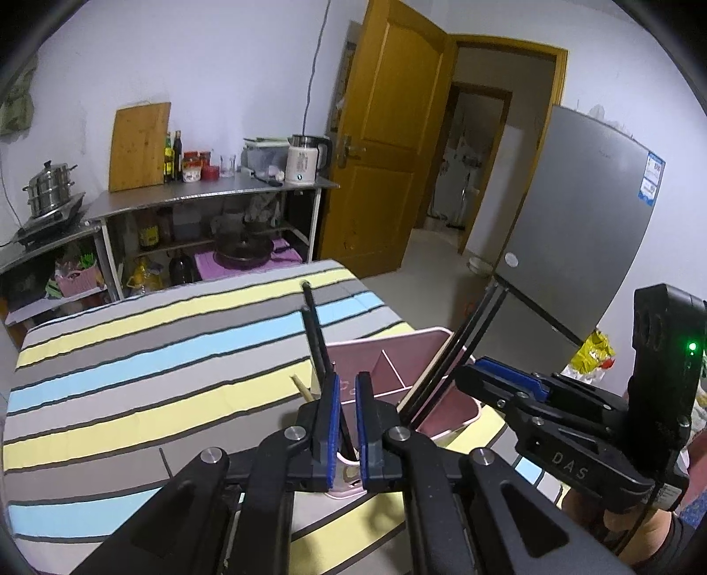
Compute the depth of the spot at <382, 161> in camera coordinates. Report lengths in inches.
Somewhere near 57.0 inches.

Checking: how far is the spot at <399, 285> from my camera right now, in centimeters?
Looks like 203.9 centimeters.

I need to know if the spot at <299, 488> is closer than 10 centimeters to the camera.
yep

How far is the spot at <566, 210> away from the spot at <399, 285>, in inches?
About 56.0 inches.

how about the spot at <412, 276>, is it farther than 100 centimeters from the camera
yep

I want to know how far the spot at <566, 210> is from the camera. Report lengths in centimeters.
I'd estimate 68.1 centimeters.

